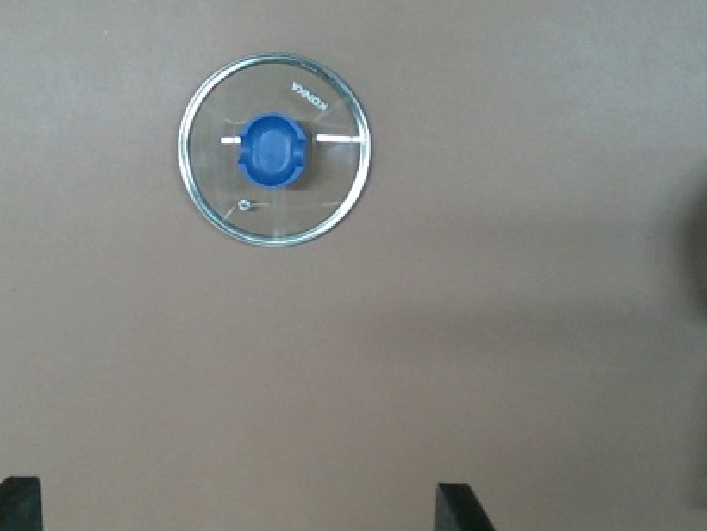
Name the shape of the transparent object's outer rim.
Circular
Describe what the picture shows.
A round, clear lid with a blue knob lies on a plain greyish-brown surface, with two dark gripper fingertips at the bottom edge.
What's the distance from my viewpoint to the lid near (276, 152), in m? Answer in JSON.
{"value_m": 0.542}
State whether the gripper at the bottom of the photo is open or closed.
Open
